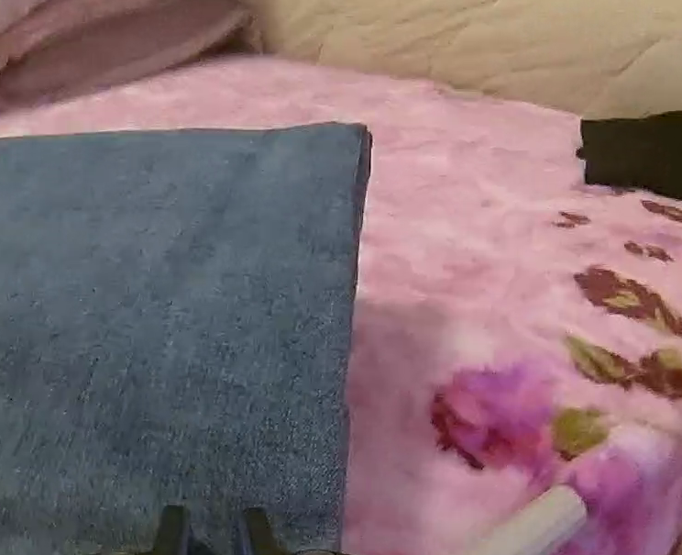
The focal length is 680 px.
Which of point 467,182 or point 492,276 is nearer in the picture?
point 492,276

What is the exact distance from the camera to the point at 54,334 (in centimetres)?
16.9

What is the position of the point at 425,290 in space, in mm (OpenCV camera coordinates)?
(41, 6, 327)

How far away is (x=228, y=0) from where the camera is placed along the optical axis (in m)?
0.99

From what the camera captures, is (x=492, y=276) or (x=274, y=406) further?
(x=492, y=276)

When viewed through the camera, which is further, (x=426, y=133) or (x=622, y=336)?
(x=426, y=133)

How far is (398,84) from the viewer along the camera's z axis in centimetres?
76.8

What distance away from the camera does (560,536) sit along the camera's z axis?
20.1cm

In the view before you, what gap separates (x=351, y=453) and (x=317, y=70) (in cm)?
73.1

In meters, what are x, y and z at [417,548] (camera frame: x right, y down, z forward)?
(0.025, 0.079, 0.192)

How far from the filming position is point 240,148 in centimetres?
24.5

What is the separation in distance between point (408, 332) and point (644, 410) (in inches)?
4.14

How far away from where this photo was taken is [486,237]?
38.5cm

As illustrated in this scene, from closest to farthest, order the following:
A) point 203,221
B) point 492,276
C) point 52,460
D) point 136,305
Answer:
point 52,460
point 136,305
point 203,221
point 492,276

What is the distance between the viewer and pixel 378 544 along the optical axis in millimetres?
193

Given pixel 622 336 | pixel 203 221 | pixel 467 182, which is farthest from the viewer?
pixel 467 182

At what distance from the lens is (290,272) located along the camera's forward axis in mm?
190

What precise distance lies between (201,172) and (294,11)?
78.8 cm

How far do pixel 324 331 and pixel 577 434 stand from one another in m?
0.12

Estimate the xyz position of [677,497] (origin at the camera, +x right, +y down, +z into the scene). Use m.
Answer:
(0.143, 0.084, 0.250)

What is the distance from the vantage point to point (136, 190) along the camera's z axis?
0.23 m

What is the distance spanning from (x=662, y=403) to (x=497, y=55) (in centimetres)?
53.5

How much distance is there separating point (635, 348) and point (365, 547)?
0.518ft
